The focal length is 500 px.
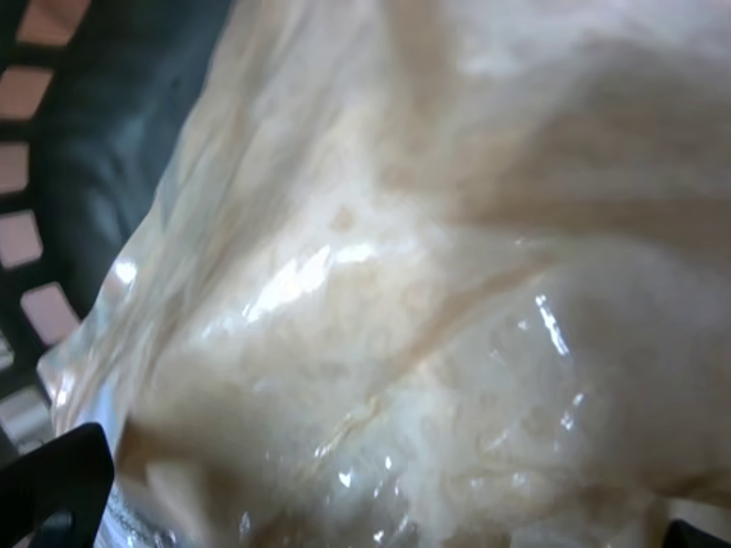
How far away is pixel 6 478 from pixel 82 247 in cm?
11.2

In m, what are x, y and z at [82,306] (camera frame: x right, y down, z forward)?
(-0.099, 0.011, 0.171)

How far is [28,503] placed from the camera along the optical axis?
72 millimetres

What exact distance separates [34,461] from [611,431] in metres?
0.10

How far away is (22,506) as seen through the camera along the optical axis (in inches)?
2.80

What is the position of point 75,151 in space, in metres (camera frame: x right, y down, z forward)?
(-0.089, -0.037, 0.149)

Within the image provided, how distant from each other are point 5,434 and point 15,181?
0.08 metres

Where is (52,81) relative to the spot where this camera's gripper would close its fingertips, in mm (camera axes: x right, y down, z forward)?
(-80, -84, 32)

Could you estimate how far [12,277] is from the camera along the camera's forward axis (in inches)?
6.23

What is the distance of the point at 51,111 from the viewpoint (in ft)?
0.45

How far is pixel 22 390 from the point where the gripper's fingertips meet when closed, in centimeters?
12.3

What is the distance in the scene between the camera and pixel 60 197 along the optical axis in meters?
0.16

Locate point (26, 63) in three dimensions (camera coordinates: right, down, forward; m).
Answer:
(-0.083, -0.051, 0.118)

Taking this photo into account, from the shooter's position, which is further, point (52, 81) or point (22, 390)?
point (22, 390)

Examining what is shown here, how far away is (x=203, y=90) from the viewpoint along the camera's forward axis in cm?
13.1

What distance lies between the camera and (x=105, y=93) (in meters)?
0.14

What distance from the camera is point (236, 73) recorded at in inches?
4.94

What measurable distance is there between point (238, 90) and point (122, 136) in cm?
4.4

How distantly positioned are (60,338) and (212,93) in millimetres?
99

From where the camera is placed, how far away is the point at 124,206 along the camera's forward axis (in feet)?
0.52

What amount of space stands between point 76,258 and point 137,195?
35 millimetres
